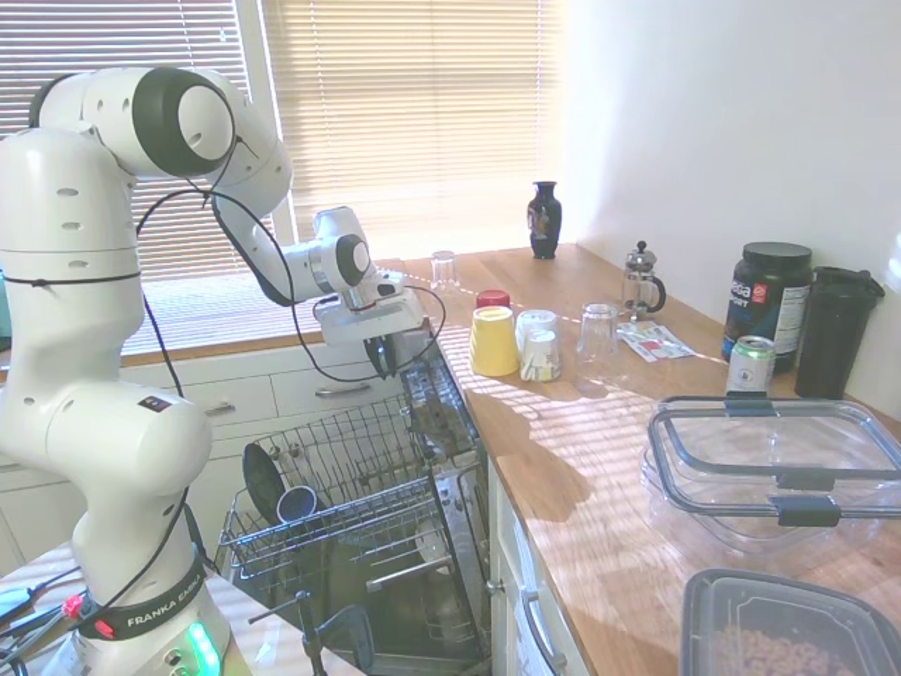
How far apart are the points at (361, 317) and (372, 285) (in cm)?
8.3
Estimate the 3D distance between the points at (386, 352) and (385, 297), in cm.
12.5
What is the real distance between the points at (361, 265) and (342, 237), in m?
0.06
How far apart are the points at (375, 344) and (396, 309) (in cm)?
9.2
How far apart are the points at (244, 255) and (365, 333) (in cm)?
28.9
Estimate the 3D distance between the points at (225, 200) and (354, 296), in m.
0.32
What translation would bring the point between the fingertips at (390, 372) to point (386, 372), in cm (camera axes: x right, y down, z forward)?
-0.7, -0.1, -1.2
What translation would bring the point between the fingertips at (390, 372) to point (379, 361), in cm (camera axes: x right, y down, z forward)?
-2.0, -2.4, -2.2
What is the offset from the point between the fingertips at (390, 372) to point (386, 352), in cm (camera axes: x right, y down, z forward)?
-0.5, -4.1, -3.2
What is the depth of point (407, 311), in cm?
103.7
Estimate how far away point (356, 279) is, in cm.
91.7
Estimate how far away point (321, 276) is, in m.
0.89
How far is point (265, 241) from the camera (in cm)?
87.6
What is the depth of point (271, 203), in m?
0.74
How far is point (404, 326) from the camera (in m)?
1.05
